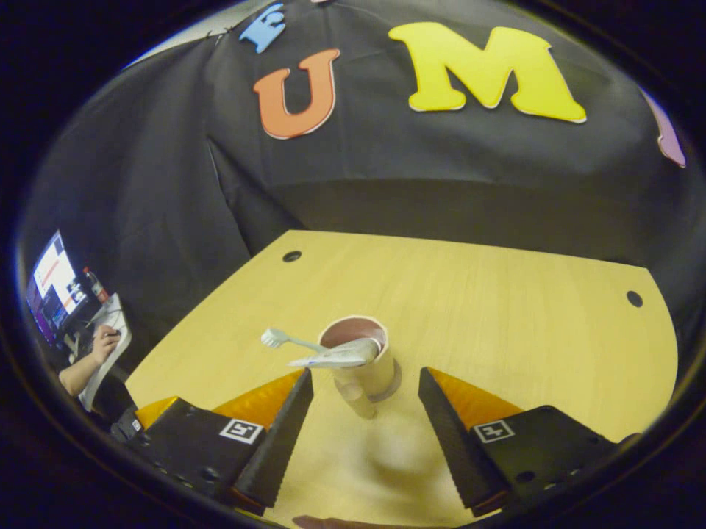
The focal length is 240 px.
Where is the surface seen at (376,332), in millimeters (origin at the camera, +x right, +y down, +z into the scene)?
(25, 86, 250)

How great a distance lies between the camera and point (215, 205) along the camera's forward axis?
75.7cm

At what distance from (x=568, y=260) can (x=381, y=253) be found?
1.528 ft

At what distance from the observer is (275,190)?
0.654 metres

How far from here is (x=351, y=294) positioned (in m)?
0.453

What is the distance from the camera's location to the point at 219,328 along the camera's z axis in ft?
1.409

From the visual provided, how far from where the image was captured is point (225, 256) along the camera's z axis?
2.736 feet

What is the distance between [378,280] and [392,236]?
0.181 m

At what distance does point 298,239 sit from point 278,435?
69.7 cm

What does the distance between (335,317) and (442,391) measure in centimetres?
31.7

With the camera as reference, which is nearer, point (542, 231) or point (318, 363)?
point (318, 363)

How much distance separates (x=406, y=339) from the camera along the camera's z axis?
1.096 ft

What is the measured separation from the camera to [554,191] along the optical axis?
0.297 meters

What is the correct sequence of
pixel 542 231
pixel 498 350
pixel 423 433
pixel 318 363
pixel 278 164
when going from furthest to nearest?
1. pixel 278 164
2. pixel 542 231
3. pixel 498 350
4. pixel 423 433
5. pixel 318 363

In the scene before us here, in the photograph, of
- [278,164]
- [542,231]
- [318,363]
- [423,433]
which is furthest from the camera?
[278,164]

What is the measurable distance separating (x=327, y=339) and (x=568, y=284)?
1.525 ft

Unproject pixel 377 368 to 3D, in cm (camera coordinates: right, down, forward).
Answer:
(2.3, 11.8, 21.2)

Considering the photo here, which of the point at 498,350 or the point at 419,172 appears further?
the point at 419,172

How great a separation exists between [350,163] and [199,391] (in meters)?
0.615

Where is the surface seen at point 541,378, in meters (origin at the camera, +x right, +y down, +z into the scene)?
(0.252, 0.175, 0.202)

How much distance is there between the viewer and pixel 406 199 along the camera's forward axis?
19.41 inches

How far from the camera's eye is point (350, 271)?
52.0 cm

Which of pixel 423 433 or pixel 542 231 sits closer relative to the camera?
pixel 423 433
